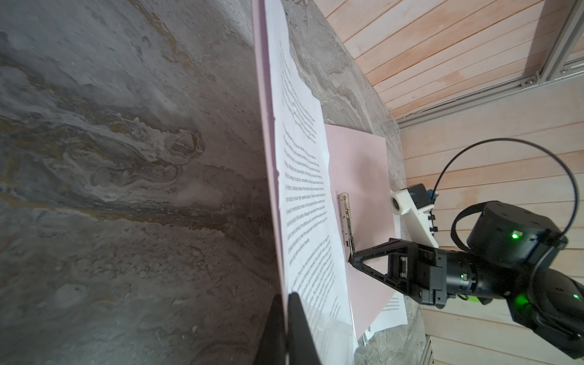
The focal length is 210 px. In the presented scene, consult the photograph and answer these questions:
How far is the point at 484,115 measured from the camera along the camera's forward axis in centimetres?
70.3

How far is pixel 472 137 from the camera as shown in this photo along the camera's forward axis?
0.717 metres

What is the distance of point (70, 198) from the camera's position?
99mm

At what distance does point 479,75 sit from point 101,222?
0.900m

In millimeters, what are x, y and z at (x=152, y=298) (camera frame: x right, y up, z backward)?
(-83, -64, -118)

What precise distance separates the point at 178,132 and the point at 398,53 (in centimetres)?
58.5

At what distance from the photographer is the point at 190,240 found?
0.140 metres

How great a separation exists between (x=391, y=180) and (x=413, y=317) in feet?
1.194

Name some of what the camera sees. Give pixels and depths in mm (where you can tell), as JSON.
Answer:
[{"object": "files", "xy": [303, 189]}, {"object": "clip", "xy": [346, 217], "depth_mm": 311}]

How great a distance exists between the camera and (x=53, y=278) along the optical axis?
0.090 m

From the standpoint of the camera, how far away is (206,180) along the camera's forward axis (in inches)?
6.16

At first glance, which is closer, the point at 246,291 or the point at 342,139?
the point at 246,291

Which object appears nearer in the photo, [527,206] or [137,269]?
[137,269]

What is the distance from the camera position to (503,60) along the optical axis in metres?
0.584

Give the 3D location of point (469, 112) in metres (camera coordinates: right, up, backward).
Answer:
(0.608, 0.223, -0.727)

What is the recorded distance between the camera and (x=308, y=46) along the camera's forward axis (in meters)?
0.318

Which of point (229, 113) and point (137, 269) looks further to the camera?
point (229, 113)

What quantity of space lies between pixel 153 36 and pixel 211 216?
125mm
